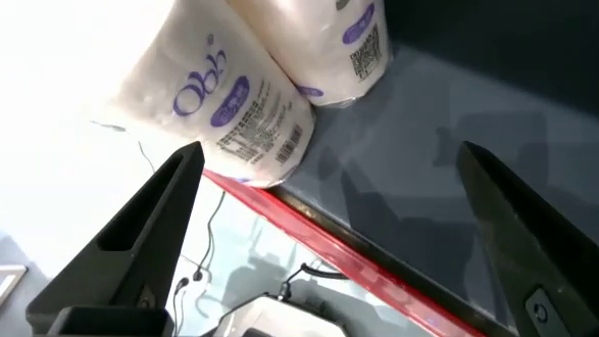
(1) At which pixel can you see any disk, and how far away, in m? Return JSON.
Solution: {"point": null, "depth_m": null}
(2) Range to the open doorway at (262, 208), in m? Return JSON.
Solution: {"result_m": null}
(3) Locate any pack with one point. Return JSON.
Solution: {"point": [252, 94]}
